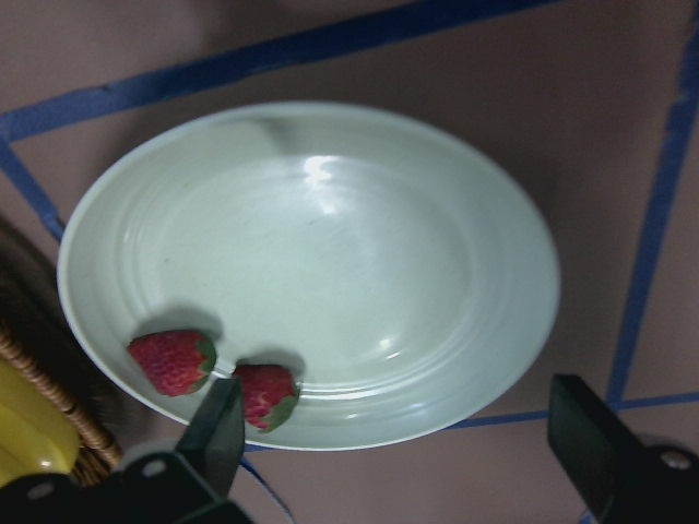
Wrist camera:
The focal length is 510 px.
L/R offset from the jaws to the red strawberry seen at (176, 359) (mm; positive means right) = -93
depth at the plate seen at (345, 246) (mm) = 205
forward fingertip travel left to the red strawberry seen at (176, 359) (mm) = 62
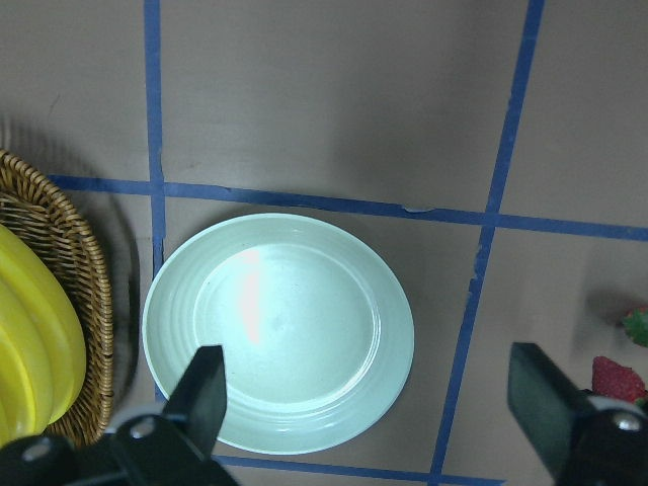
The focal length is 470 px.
L/R offset from the jaws to the plate seen at (307, 311) (mm; use signs: + is right) = -34
depth at the red strawberry seen at (615, 380) (mm) = 306
forward fingertip travel left to the plate seen at (307, 311) (mm) = 190
